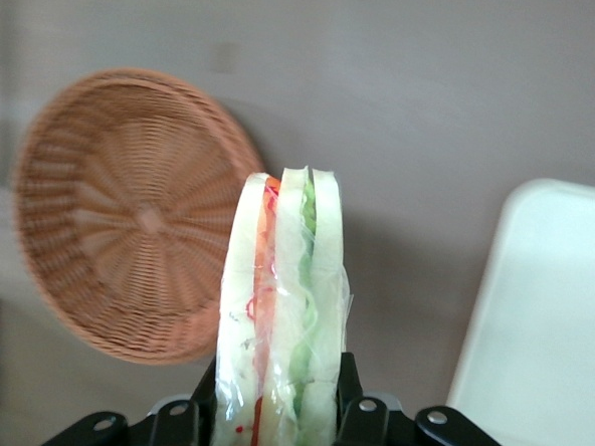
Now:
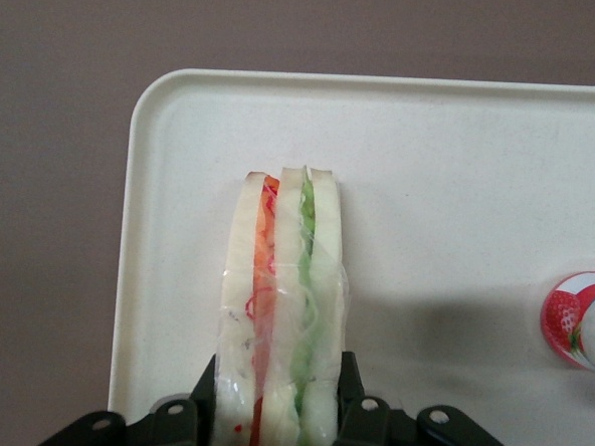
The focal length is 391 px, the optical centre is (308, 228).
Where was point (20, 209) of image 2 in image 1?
[403, 242]
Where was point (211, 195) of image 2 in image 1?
[546, 258]
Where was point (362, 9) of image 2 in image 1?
out of view
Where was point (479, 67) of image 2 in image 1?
out of view
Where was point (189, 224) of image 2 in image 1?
[527, 273]
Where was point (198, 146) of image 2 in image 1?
[544, 225]
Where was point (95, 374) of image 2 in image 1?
[440, 348]
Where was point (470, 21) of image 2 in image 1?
out of view
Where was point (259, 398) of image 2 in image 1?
moved
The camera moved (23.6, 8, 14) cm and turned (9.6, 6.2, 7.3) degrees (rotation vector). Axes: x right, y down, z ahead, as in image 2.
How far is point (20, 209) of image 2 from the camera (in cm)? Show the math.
In image 1: (403, 242)
Lens distortion: small
With the camera's turn undone = (403, 242) rotated by (-9.6, -6.2, -7.3) degrees = (366, 298)
Shift in x = 366 − 20 = 346 px
Pixels from centre = 366 − 308 = 58 px
Depth = (focal length × move right − pixels from centre × move ahead) ÷ shift = (391 × 23.6 − 58 × 14) ÷ 346 = (9227.6 − 812) ÷ 346 = 8415.6 ÷ 346 = 24.3 cm
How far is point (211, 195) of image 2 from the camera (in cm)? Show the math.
In image 1: (546, 258)
Lens distortion: small
With the camera's turn undone = (546, 258) rotated by (-9.6, -6.2, -7.3) degrees = (501, 294)
Shift in x = 501 − 211 = 290 px
Pixels from centre = 501 − 308 = 193 px
Depth = (focal length × move right − pixels from centre × move ahead) ÷ shift = (391 × 23.6 − 193 × 14) ÷ 290 = (9227.6 − 2702) ÷ 290 = 6525.6 ÷ 290 = 22.5 cm
